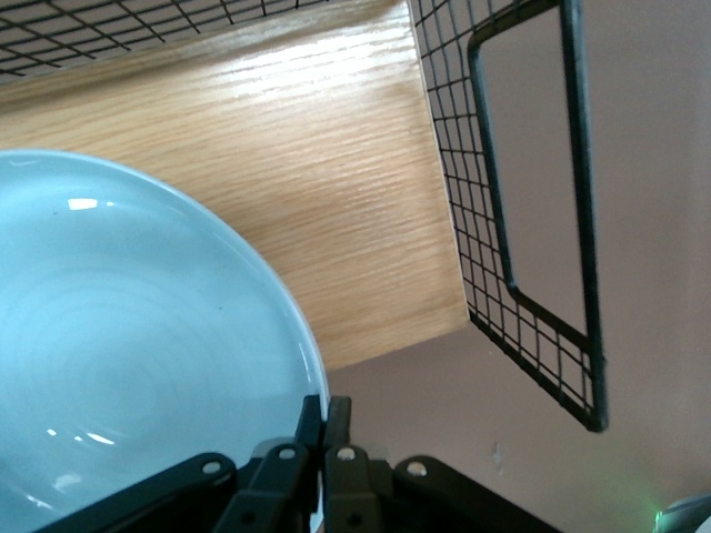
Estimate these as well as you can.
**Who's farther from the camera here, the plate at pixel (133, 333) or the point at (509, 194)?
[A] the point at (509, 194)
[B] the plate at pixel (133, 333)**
[A] the point at (509, 194)

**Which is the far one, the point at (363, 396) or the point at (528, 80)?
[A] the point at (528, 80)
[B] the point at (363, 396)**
[B] the point at (363, 396)

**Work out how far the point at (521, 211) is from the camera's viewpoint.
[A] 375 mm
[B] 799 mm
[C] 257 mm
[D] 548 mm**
[A] 375 mm

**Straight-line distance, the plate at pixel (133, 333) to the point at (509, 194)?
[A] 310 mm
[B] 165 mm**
[A] 310 mm

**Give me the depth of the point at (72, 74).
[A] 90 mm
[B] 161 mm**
[B] 161 mm

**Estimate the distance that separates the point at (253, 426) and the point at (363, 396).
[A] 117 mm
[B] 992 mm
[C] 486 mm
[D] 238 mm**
[D] 238 mm

